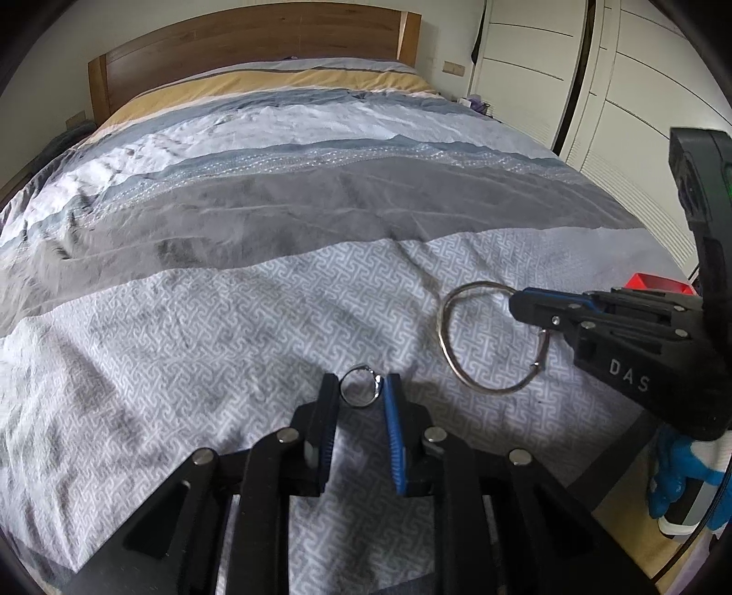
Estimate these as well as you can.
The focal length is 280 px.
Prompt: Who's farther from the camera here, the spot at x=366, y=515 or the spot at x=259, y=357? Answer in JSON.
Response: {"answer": "spot at x=259, y=357"}

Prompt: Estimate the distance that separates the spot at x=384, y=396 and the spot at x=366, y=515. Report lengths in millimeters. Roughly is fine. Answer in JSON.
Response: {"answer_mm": 50}

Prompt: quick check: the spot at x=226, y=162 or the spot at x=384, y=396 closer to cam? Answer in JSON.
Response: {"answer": "spot at x=384, y=396"}

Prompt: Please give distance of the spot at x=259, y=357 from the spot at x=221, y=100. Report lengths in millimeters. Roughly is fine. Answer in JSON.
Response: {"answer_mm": 921}

